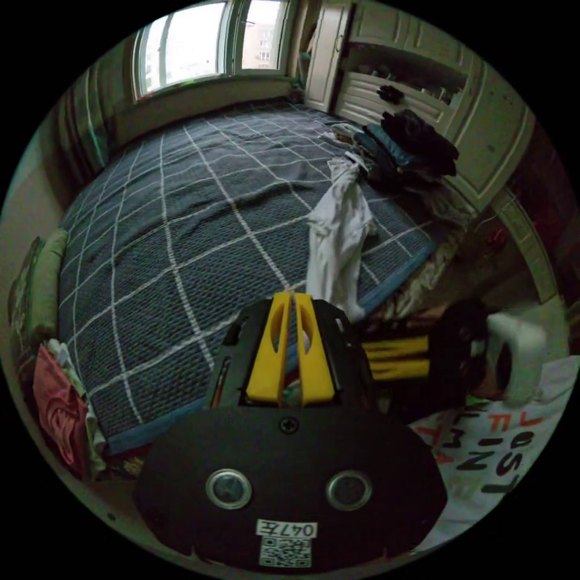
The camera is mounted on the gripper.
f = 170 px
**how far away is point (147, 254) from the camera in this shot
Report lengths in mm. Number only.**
361

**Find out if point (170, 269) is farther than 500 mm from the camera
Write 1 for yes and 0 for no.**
0

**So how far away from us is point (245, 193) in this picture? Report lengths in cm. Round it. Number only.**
50

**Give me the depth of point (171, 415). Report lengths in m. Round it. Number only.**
0.22

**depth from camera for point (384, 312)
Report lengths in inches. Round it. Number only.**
15

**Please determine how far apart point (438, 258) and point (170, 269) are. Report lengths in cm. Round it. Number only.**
90

